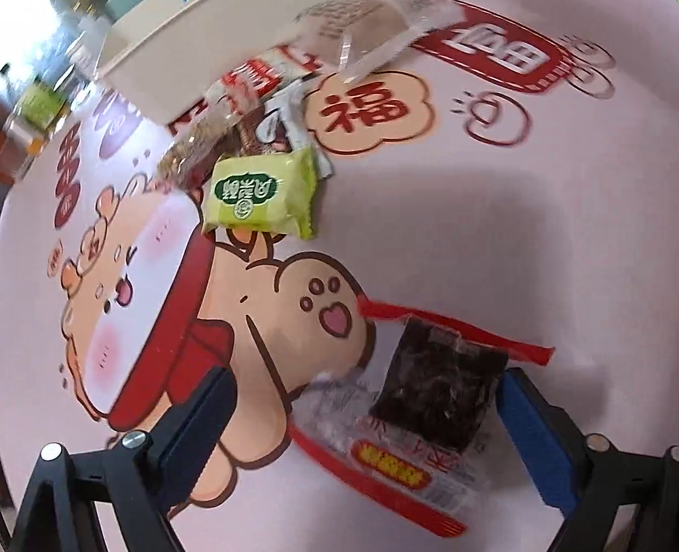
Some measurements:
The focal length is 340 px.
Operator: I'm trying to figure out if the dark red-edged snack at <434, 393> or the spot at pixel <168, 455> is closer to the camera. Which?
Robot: spot at pixel <168, 455>
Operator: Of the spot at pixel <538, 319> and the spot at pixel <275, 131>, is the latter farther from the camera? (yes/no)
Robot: Yes
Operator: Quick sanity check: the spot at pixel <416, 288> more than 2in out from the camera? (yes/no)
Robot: Yes
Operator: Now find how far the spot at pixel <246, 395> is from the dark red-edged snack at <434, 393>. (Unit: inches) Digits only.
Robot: 3.3
